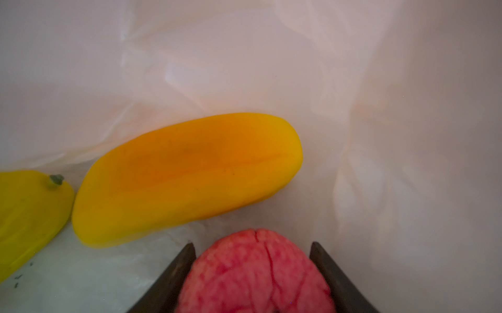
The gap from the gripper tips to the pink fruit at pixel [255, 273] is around 3.2 centimeters.
